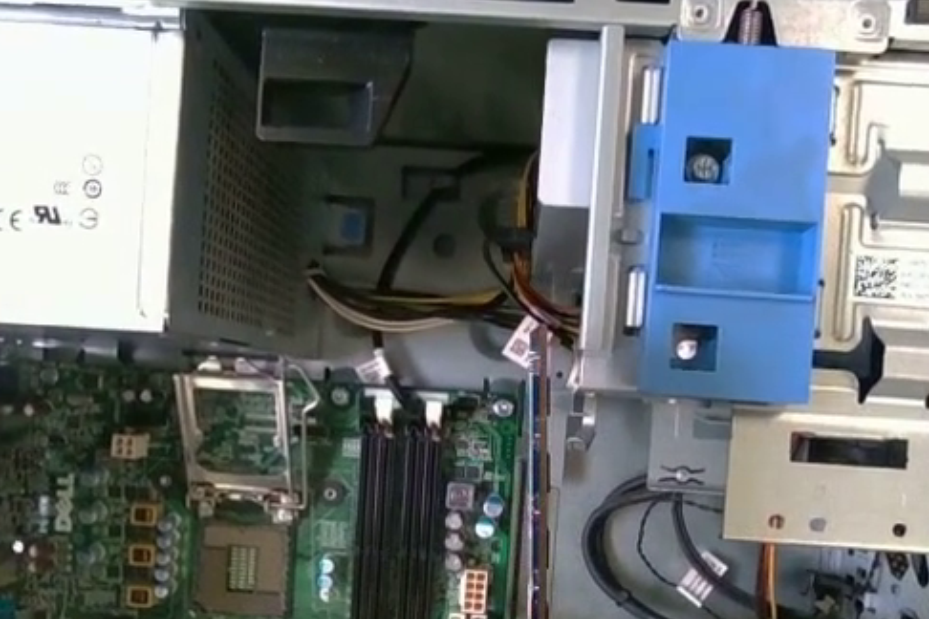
how wide the blue bracket located at x=727, y=169 is? A rough figure will do. Answer: ~0.04 meters
Give an estimate of the overall length of the blue bracket located at x=727, y=169. A rough figure will do. Answer: ~0.08 meters
farther from camera: the motherboard located at x=218, y=560 or the blue bracket located at x=727, y=169? Answer: The motherboard
